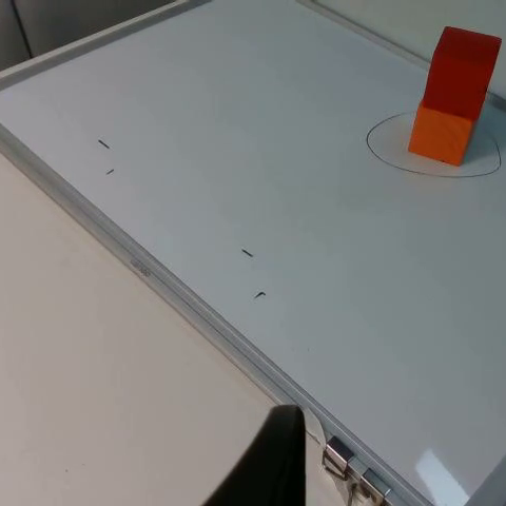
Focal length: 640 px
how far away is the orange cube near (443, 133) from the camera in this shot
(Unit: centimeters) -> 56.5 cm
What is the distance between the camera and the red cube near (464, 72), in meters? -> 0.523 m
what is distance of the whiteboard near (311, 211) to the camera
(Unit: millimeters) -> 538 mm
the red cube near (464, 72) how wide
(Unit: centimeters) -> 4.8 cm
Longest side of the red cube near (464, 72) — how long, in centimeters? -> 6.8 cm
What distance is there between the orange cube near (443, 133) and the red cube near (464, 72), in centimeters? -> 5.9 cm
